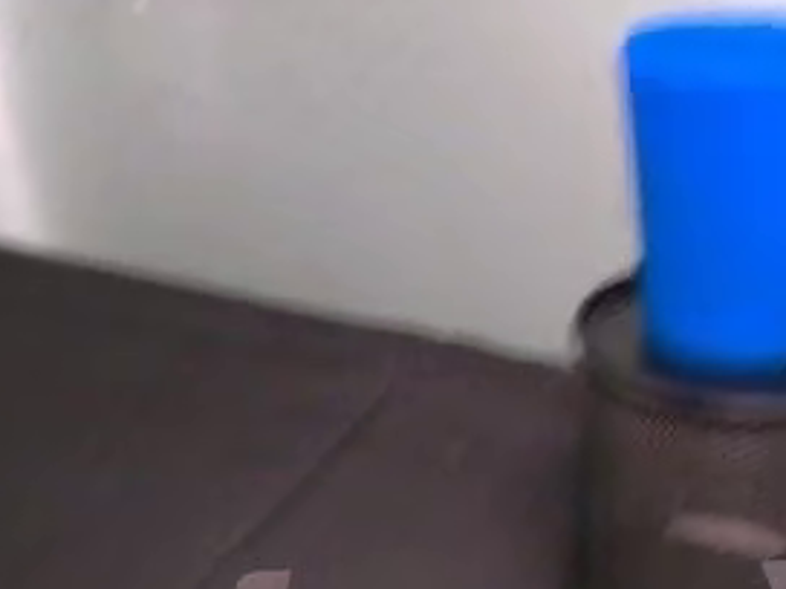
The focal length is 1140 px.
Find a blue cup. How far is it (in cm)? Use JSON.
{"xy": [744, 99], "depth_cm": 25.9}
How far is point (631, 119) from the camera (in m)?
0.289
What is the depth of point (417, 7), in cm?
78.5
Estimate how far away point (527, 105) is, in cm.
77.7
